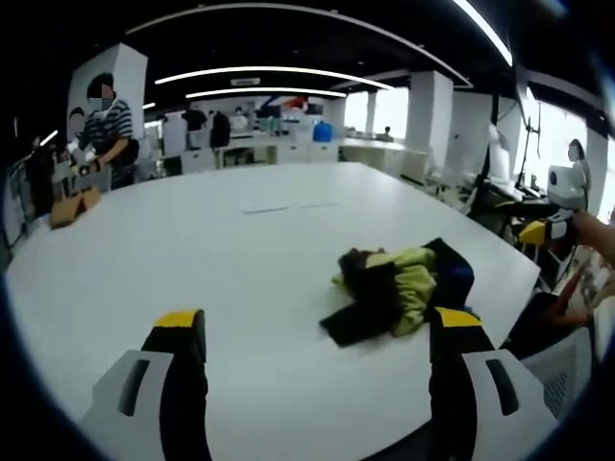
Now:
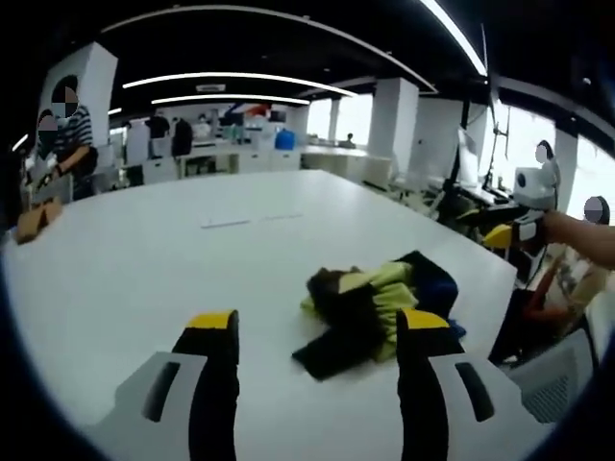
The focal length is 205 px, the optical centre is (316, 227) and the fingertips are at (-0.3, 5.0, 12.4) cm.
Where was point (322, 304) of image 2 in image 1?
[350, 279]
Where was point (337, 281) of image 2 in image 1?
[365, 260]
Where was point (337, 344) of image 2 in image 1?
[360, 316]
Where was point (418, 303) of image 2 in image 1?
[436, 285]
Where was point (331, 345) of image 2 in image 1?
[354, 316]
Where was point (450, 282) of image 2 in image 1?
[467, 268]
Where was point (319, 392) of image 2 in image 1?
[340, 357]
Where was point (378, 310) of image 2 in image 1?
[398, 288]
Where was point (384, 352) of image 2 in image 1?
[402, 328]
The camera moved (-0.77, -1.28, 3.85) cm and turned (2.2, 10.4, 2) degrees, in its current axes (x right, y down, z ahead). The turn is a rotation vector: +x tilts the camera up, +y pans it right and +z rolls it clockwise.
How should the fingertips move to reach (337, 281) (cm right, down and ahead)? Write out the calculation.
Match in image 1: (365, 260)
Lens distortion: too large to triangulate
Depth ≈ 25.2 cm
Right of the camera ≈ 2.7 cm
Down from the camera ≈ 6.9 cm
From the fingertips = (right, down, depth) − fingertips = (2.7, 6.9, 25.2) − (-0.3, 5.0, 12.4) = (3.0, 1.9, 12.8) cm
Between the fingers? no
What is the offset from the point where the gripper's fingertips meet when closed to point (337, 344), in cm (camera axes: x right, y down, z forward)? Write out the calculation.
Match in image 1: (360, 316)
Lens distortion: too large to triangulate
Depth ≈ 20.3 cm
Right of the camera ≈ 2.4 cm
Down from the camera ≈ 13.2 cm
From the fingertips = (right, down, depth) − fingertips = (2.4, 13.2, 20.3) − (-0.3, 5.0, 12.4) = (2.7, 8.2, 7.9) cm
Between the fingers? no
